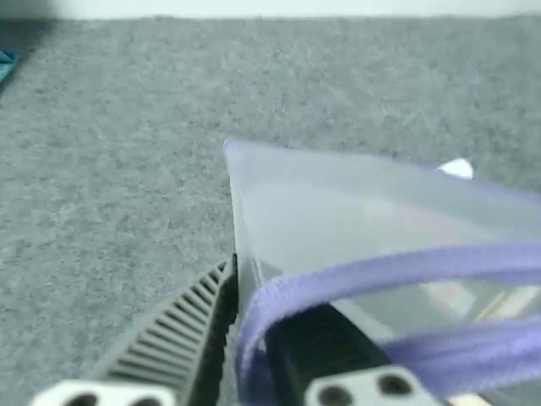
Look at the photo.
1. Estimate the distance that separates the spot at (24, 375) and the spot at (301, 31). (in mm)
About 389 millimetres apart.
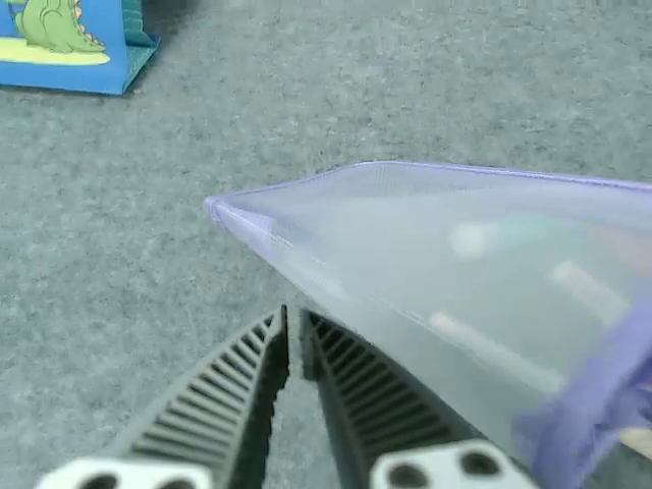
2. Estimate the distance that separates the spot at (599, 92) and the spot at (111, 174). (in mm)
About 371 millimetres apart.
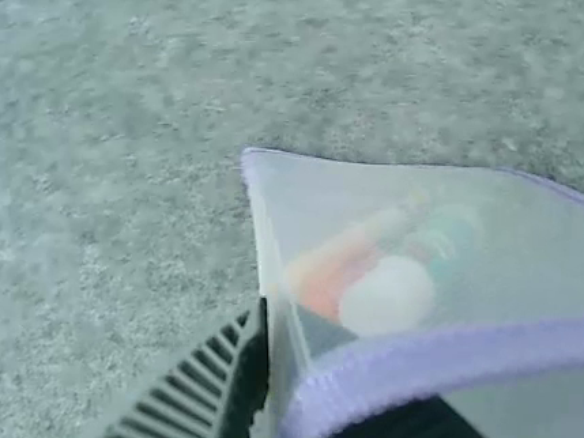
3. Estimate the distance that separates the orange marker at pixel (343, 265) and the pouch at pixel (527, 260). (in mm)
About 78 millimetres apart.
